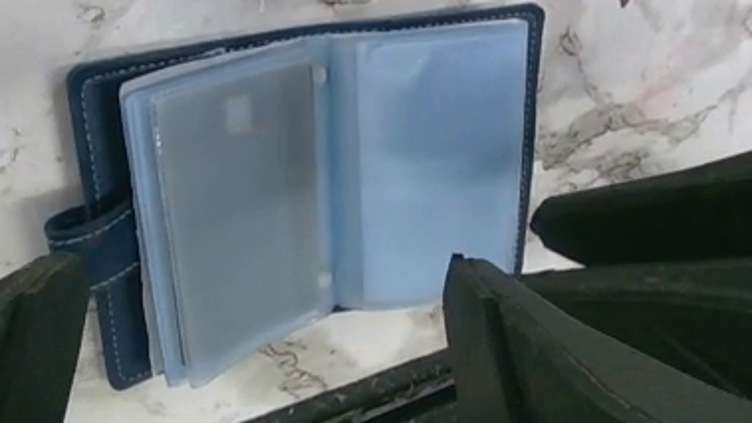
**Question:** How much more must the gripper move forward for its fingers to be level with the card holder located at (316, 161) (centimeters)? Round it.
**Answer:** About 8 cm.

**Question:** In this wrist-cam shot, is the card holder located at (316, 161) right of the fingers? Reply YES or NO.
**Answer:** YES

